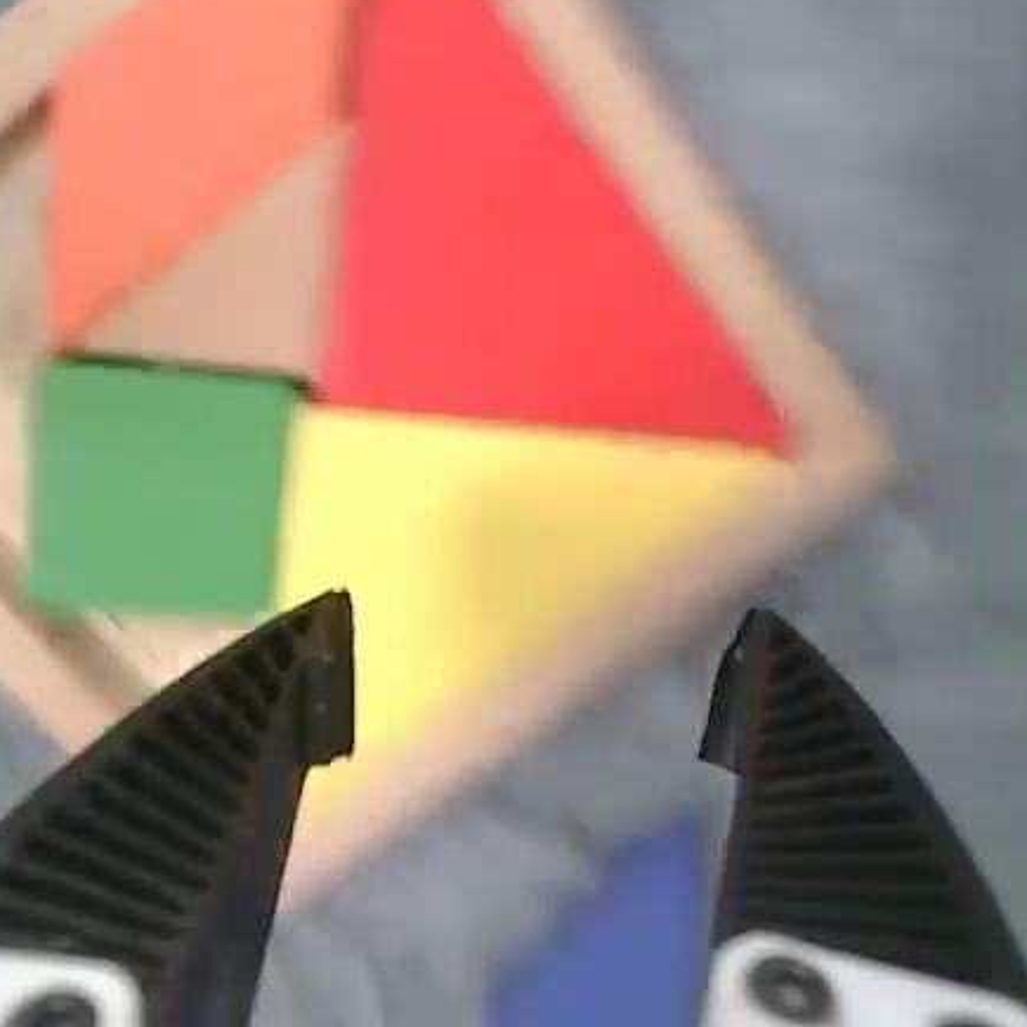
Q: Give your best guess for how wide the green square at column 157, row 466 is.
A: 35 millimetres
